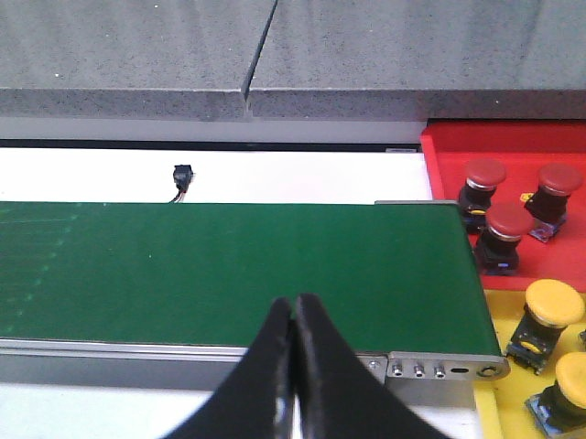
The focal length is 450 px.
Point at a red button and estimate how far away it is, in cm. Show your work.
Location: (487, 173)
Edges: (466, 172), (505, 172)
Apparent size = 505 − 466 = 39 px
Actual size ≈ 3.5 cm
Distance from the camera = focal length × actual size ÷ apparent size = 450 × 3.5 ÷ 39 = 40.4 cm
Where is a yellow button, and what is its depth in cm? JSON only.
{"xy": [556, 304], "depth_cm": 32.4}
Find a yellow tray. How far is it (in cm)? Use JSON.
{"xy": [505, 418], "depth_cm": 34.2}
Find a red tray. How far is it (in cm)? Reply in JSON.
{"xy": [526, 145], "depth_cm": 56.0}
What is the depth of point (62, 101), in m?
0.573
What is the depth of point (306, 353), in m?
0.085
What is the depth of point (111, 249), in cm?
39.6
